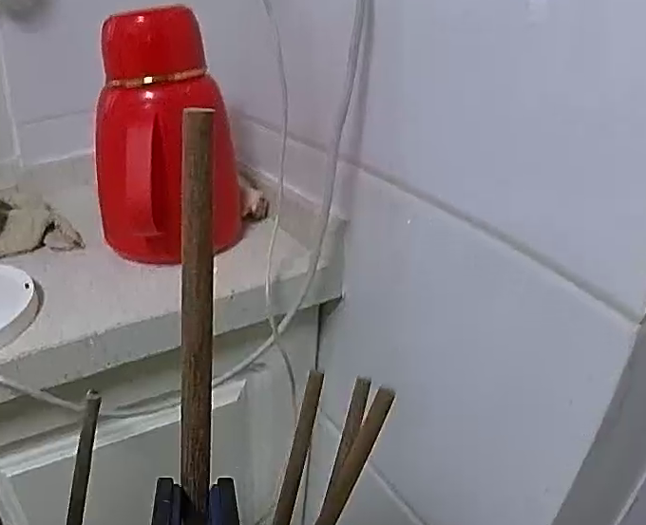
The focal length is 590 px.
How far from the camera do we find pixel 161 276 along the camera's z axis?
52.1 centimetres

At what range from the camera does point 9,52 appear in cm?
65.1

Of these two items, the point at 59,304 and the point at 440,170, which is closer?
the point at 440,170

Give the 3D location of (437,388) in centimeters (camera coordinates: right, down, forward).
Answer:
(9.8, 10.2, 48.0)

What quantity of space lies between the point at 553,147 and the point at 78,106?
0.620 meters

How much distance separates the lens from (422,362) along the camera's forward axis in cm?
49.3

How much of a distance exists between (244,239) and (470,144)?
0.907 feet

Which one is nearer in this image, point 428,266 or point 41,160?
point 428,266

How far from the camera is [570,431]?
362 millimetres

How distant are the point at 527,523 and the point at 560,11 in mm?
357

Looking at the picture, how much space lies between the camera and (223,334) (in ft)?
1.739

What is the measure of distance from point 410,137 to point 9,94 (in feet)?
1.860

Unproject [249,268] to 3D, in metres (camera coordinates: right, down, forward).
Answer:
(-0.068, 0.005, 0.541)

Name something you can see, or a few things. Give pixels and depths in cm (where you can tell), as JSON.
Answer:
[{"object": "thermos", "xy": [165, 136]}, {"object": "worktop", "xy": [93, 318], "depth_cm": 45.7}]

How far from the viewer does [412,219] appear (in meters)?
0.464

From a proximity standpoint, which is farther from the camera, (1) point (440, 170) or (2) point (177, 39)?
(2) point (177, 39)

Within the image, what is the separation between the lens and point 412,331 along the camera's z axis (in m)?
0.495

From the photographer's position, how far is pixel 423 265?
46.6 centimetres
